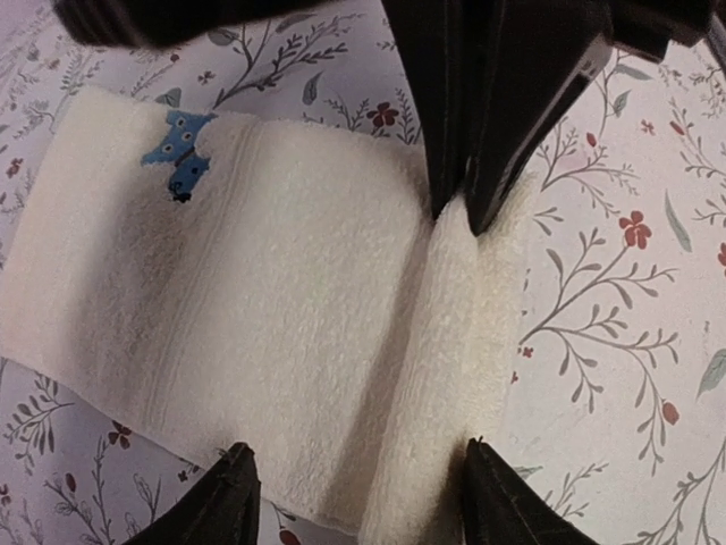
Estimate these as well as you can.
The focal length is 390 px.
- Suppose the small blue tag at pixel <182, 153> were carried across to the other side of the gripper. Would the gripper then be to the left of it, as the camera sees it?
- yes
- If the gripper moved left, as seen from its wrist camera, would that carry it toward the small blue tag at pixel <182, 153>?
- yes
